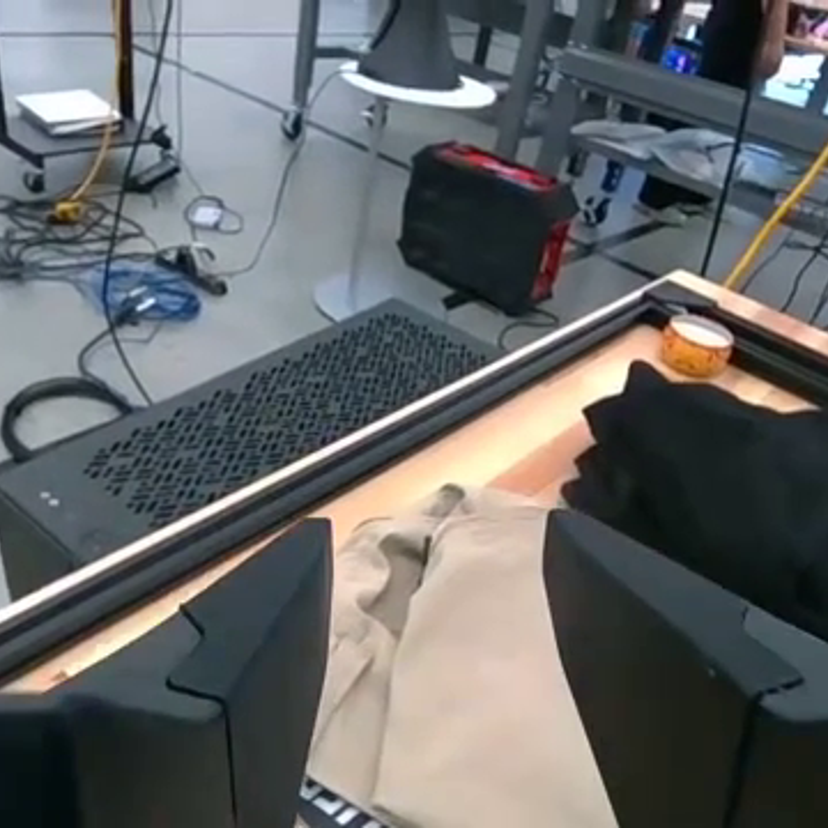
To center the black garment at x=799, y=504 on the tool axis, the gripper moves 9.0 inches to the right and 5.2 inches down.
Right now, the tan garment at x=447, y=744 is 8.7 inches from the gripper tips.
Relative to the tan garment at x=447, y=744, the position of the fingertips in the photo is higher.
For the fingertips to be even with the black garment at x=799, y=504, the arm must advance 11.2 inches.
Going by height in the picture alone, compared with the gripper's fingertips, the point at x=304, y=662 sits lower.
